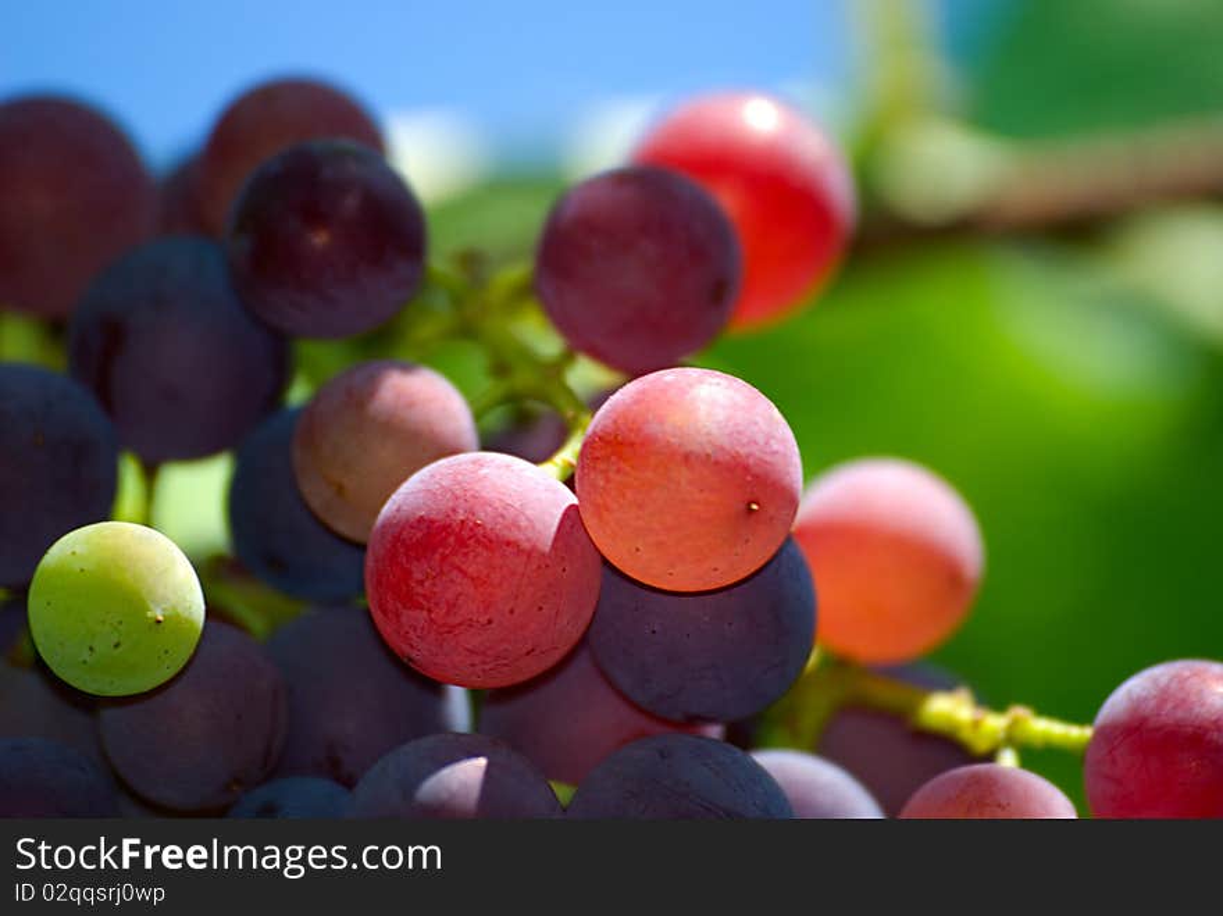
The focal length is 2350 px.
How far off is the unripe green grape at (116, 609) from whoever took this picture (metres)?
0.141 m.
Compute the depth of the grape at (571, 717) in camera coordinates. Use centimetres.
15.8 cm.
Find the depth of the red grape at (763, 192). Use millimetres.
196 mm.
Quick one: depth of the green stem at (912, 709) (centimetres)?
17.3 cm.
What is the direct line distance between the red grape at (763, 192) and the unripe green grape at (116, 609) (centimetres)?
7.6 cm.
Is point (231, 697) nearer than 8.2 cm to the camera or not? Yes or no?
No.
